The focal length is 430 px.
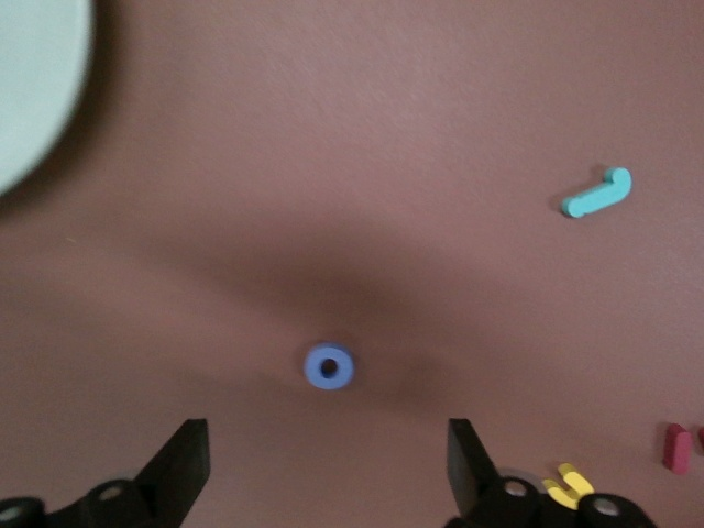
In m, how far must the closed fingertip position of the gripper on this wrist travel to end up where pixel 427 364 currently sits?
0.083

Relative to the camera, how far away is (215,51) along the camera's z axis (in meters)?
0.192

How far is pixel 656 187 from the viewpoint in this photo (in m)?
0.211

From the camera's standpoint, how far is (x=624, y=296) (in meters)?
0.224

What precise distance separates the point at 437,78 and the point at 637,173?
110mm

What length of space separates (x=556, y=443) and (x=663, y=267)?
0.373 ft

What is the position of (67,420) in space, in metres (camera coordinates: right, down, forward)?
(-0.159, 0.084, 0.233)

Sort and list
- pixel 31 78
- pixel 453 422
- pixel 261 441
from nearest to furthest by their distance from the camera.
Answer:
1. pixel 453 422
2. pixel 31 78
3. pixel 261 441

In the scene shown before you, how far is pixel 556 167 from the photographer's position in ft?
0.682

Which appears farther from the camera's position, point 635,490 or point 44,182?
point 635,490

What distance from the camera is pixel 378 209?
21.1 centimetres

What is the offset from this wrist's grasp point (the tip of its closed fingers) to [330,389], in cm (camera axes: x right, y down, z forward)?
(-0.3, 0.4, 6.9)

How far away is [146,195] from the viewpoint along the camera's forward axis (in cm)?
20.6

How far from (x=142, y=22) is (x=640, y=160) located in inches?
9.55

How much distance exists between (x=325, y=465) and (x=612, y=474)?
170 mm

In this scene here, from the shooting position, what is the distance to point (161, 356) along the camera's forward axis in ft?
0.742

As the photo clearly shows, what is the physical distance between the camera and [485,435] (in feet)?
0.793

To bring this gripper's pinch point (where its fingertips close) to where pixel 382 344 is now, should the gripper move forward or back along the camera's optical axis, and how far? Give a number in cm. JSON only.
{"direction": "forward", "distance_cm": 6.3}

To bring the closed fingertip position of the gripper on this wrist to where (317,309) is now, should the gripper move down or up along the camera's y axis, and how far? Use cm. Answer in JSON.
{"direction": "up", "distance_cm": 4.1}

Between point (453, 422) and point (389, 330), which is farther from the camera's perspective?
point (389, 330)

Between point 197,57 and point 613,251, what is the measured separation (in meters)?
0.224

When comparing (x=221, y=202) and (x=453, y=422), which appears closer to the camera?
(x=453, y=422)

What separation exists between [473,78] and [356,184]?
73mm

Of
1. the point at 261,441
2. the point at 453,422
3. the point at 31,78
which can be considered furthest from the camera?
the point at 261,441

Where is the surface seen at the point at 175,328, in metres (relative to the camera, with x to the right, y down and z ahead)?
(-0.094, 0.031, 0.223)

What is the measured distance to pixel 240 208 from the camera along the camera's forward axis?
0.209 m

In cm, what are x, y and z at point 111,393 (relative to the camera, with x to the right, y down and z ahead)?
(-13.3, 6.8, 23.0)
